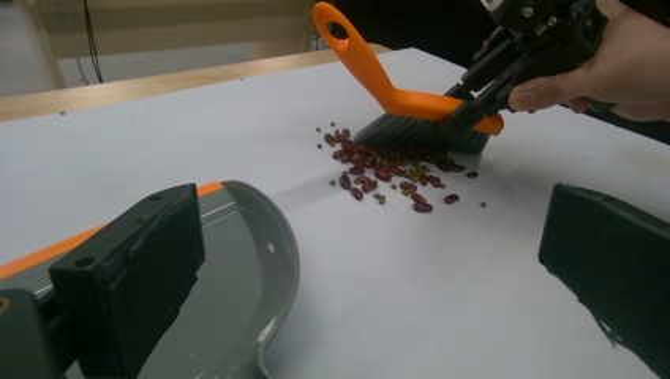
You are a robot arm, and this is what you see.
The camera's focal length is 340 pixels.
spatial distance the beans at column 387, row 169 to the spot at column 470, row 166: 9.5 centimetres
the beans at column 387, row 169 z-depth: 32.5 centimetres
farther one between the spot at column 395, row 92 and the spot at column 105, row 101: the spot at column 105, row 101
